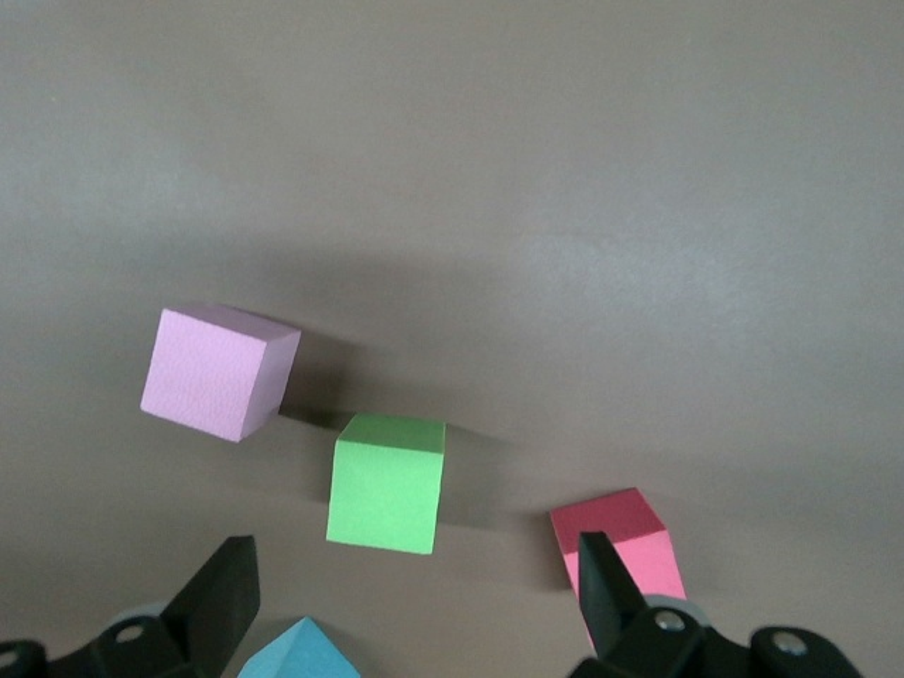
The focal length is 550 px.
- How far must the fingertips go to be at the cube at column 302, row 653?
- 25.7 centimetres
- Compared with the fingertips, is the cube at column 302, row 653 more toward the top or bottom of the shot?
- Bottom
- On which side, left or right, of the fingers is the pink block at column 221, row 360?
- Left
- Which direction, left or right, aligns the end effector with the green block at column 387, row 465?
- Left
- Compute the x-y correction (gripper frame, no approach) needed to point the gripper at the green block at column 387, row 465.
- Left 2.5 centimetres, then down 2.5 centimetres
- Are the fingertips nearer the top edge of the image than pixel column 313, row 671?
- Yes
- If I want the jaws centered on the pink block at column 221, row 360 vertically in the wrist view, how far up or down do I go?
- Up 3.3 centimetres
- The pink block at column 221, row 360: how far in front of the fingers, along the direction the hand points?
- 13.9 centimetres
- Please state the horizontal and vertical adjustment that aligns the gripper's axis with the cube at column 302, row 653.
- Left 8.8 centimetres, then down 16.7 centimetres
